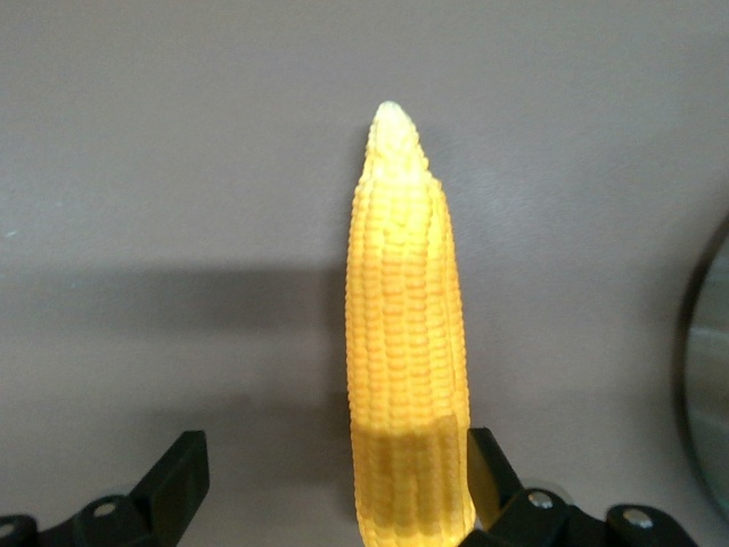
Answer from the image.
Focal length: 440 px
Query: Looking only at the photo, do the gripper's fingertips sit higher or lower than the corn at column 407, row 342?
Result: lower
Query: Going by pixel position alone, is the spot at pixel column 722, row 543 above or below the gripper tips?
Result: below
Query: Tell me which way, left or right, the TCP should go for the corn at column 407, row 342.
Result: right
